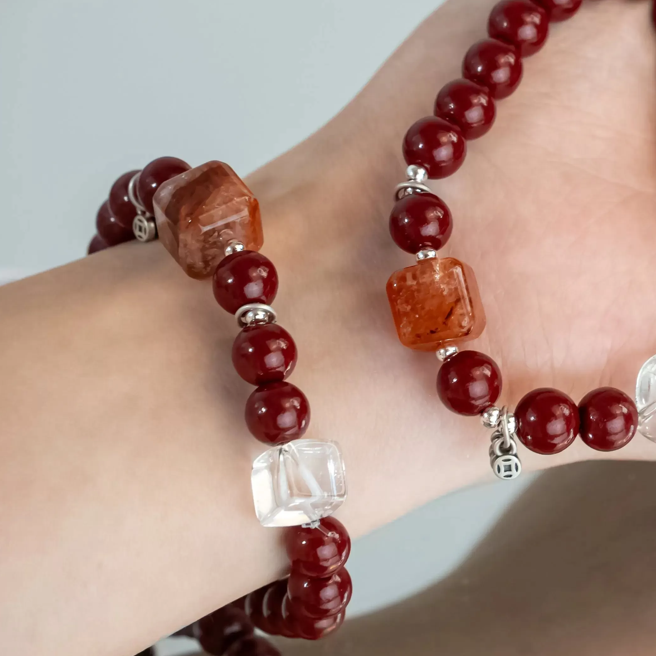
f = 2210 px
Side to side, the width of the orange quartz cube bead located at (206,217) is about 1.3 cm.
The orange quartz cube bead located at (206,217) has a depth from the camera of 28.1 cm.
